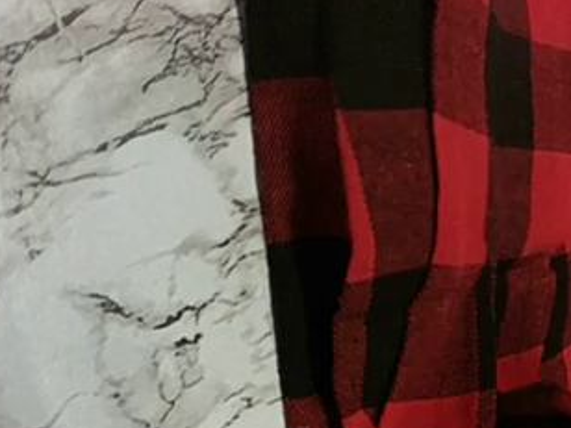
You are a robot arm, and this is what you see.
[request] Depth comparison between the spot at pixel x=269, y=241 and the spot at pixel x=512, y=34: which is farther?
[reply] spot at pixel x=512, y=34
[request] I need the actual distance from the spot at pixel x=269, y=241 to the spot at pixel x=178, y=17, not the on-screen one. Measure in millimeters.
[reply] 56
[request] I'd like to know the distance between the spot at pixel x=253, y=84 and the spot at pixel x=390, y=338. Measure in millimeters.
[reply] 70
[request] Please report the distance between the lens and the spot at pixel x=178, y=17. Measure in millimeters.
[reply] 134
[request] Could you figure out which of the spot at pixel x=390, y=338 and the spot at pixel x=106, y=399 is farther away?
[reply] spot at pixel x=390, y=338
